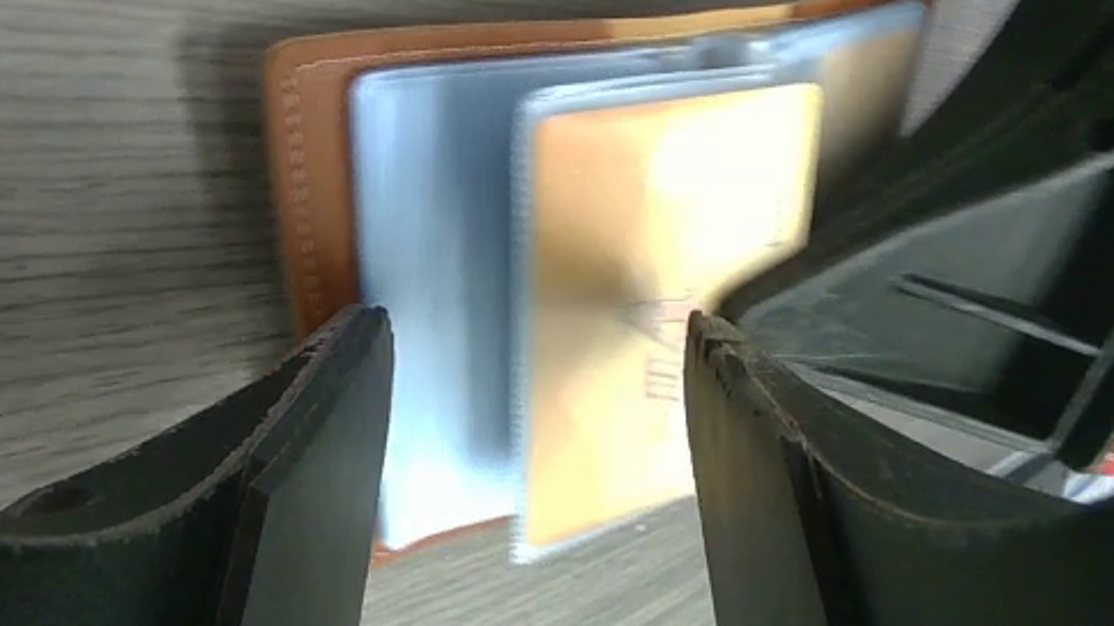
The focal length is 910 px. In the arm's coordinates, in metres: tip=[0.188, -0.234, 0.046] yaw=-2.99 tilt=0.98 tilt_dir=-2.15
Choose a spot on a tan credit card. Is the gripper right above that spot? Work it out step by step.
Tan credit card: pixel (659, 199)
Where the gripper would land: (532, 335)
Offset right in the image ≈ 0.019 m
Offset up in the image ≈ 0.022 m
Image right, in the arm's axes = (cos(yaw), sin(yaw)) = (cos(-2.99), sin(-2.99)) = (-0.989, -0.151)
Image up, in the arm's axes = (-sin(yaw), cos(yaw)) = (0.151, -0.989)
Move = offset right · image right + offset up · image up = 0.019 · (-0.989, -0.151) + 0.022 · (0.151, -0.989) = (-0.015, -0.025) m
Goal = tip + move = (0.188, -0.234) + (-0.015, -0.025) = (0.173, -0.259) m
Length of the move = √((-0.015)² + (-0.025)²) = 0.029 m
Lined up (within 0.02 m)? 0.029 ≥ 0.02, so no
